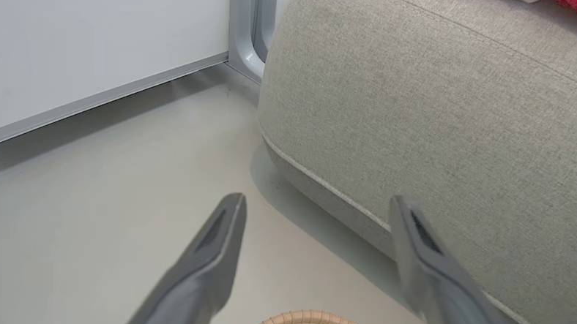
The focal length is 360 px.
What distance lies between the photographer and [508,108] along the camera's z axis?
0.897 feet

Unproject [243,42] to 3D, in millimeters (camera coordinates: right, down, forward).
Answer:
(-81, -222, 672)

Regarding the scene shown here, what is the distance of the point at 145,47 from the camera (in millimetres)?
551

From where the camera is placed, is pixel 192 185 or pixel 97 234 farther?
pixel 192 185

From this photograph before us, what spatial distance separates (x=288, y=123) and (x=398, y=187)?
0.147 m

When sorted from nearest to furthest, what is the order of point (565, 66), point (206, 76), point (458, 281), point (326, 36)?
point (458, 281) → point (565, 66) → point (326, 36) → point (206, 76)

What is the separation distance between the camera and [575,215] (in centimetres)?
26.4

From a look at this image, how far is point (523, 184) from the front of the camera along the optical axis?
0.279 m

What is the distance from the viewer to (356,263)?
0.482 meters

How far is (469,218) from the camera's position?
0.319 meters

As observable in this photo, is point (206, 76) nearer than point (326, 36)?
No

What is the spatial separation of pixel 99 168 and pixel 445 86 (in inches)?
18.85

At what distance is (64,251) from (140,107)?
11.87 inches

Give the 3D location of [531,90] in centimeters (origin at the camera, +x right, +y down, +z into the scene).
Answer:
(19.0, -5.7, 26.7)

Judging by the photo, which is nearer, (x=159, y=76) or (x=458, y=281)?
(x=458, y=281)

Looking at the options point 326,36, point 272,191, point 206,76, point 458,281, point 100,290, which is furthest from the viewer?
point 206,76

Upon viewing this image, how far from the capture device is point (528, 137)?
0.269 metres

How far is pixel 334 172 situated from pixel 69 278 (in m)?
0.328

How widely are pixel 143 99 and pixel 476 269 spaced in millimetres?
601

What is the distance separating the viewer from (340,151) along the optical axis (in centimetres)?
38.3

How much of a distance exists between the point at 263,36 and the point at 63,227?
47.7 cm

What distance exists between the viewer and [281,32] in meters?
0.398

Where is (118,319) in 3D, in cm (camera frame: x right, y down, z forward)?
(-18.5, 17.3, 38.2)
